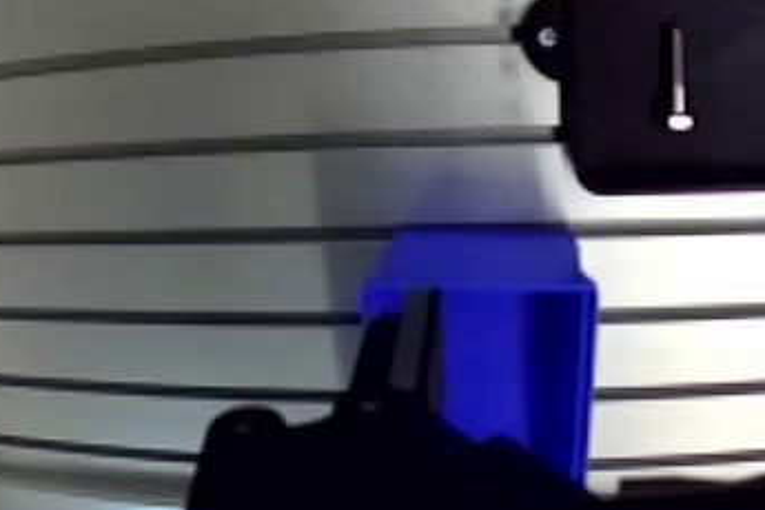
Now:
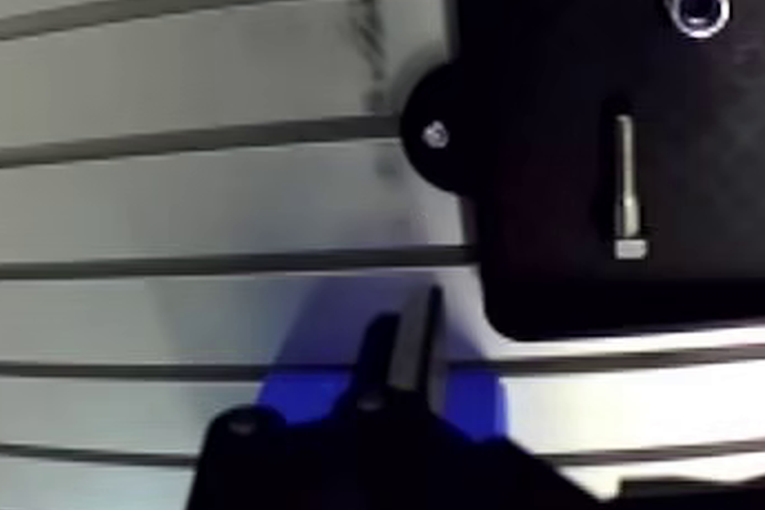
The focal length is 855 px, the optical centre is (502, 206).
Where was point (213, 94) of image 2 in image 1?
[382, 5]
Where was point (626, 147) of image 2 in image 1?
[676, 51]
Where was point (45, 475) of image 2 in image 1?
[173, 341]
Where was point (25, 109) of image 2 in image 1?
[224, 12]
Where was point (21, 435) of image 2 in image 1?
[159, 302]
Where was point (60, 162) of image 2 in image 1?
[247, 56]
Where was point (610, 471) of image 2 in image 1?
[655, 327]
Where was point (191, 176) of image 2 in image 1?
[356, 67]
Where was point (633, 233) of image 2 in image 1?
[681, 112]
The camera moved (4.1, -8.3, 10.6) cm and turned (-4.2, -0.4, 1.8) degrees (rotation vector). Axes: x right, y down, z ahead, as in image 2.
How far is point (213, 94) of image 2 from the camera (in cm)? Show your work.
Same point in image 1: (382, 5)
Lens distortion: too large to triangulate
Estimated depth: about 27.6 cm
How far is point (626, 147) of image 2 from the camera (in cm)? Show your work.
Same point in image 1: (676, 51)
Lens distortion: small
With the camera's turn undone = (676, 51) rotated by (4.2, 0.4, -1.8) degrees = (679, -21)
Disparity in y = -21 - 147 = -168 px
Pixels from centre = -21 - 206 = -227 px
Depth = (focal length * move down - pixels from centre * move ahead) / disparity = (855 * (-8.3) - (-227) * 10.6) / (-168) = (-7096.5 - (-2406.2)) / (-168) = -4690.3 / (-168) = 27.9 cm
